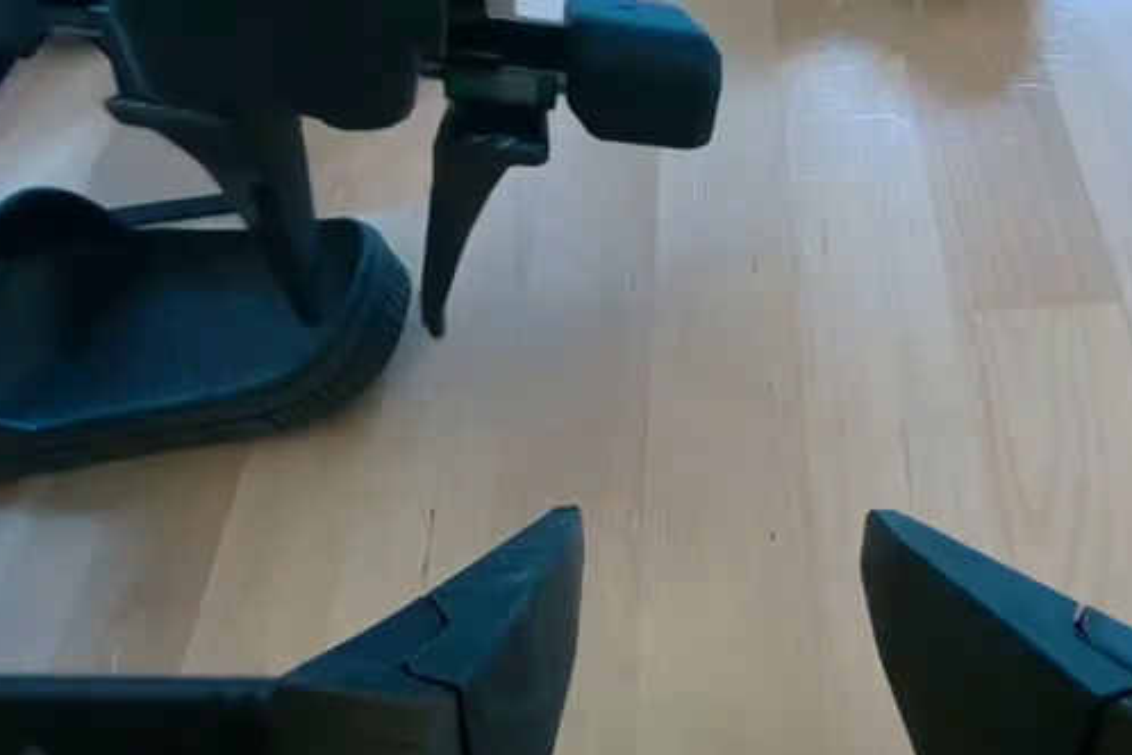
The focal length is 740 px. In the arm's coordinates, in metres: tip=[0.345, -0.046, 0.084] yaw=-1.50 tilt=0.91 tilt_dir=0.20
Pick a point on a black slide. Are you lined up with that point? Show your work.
Black slide: at (114, 342)
Going straight down, the gripper lands at: (747, 682)
Offset right in the picture: about -0.224 m
Offset up in the picture: about 0.125 m
Picture right, in the arm's axes = (cos(yaw), sin(yaw)) = (cos(-1.50), sin(-1.50)) = (0.071, -0.997)
Picture up, in the arm's axes = (-sin(yaw), cos(yaw)) = (0.997, 0.071)
Move = offset right * picture right + offset up * picture up = -0.224 * (0.071, -0.997) + 0.125 * (0.997, 0.071) = (0.109, 0.232) m
Goal = tip + move = (0.345, -0.046) + (0.109, 0.232) = (0.454, 0.186) m
Length of the move = sqrt(0.109^2 + 0.232^2) = 0.256 m
Lined up (within 0.02 m)? 0.256 >= 0.02, so no
